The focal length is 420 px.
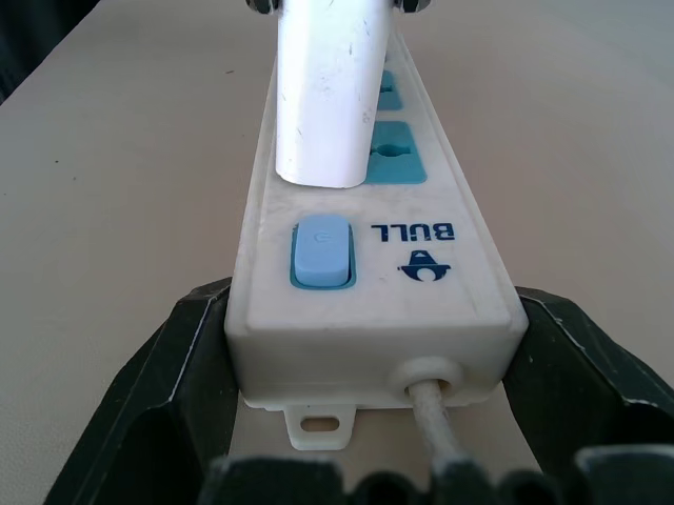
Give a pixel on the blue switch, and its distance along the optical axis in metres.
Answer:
(320, 253), 0.080 metres

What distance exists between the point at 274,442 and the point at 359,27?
0.321ft

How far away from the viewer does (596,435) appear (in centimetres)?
6.2

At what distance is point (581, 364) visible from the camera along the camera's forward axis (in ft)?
0.21

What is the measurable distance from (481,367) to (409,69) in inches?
4.53

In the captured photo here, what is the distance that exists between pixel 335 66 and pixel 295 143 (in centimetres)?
1.9

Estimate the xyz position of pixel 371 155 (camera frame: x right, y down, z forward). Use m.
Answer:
(0.010, -0.025, 0.108)

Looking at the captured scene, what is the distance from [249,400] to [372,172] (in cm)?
6.0

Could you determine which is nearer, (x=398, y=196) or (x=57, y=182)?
(x=398, y=196)

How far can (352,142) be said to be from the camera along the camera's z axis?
0.09 metres

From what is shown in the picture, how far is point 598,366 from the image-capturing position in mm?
62

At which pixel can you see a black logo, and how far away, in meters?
(422,261), 0.083 meters

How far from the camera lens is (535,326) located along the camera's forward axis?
74 millimetres

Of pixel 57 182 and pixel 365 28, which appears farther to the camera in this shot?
pixel 57 182

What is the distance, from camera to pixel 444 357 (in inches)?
3.03

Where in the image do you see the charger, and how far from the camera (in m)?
(329, 84), 0.082 m

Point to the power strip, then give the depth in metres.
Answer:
(370, 305), 0.076 metres

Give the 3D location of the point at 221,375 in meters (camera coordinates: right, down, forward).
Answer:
(-0.020, 0.022, 0.074)

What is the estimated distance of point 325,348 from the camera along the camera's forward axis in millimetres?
75

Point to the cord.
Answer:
(432, 420)

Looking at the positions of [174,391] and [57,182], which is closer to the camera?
[174,391]

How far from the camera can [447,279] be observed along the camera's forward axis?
8.0 cm
